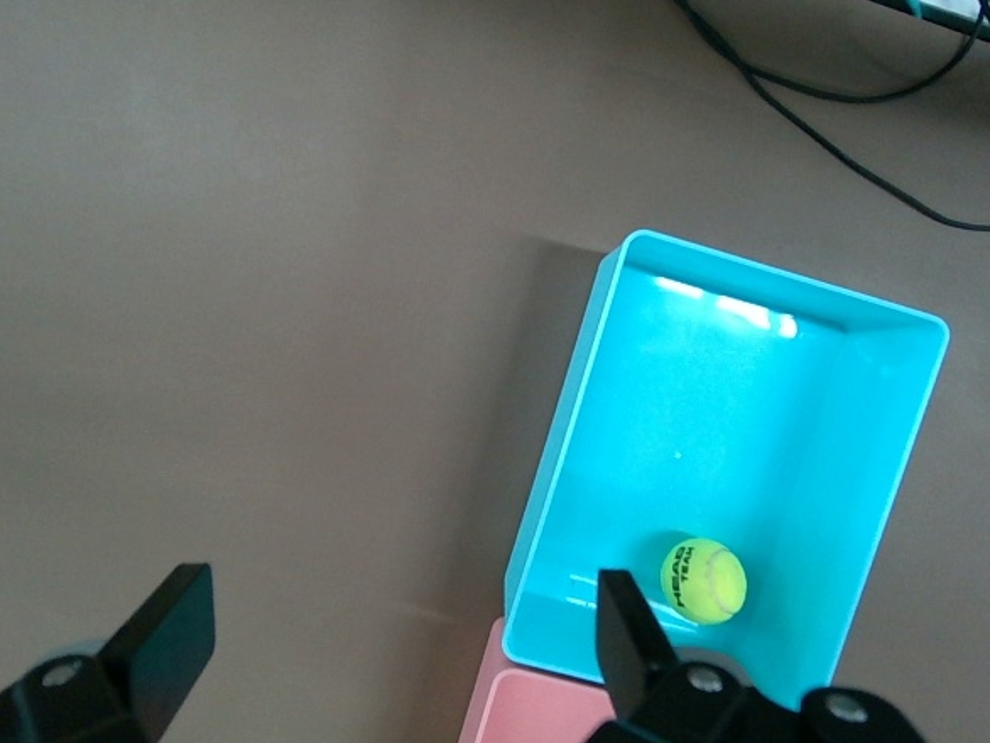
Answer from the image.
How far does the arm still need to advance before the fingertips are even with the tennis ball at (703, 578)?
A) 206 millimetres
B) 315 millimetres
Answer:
B
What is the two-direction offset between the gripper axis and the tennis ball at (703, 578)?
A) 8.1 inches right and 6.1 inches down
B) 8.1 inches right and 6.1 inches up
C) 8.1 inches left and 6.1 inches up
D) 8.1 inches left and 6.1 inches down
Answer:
A
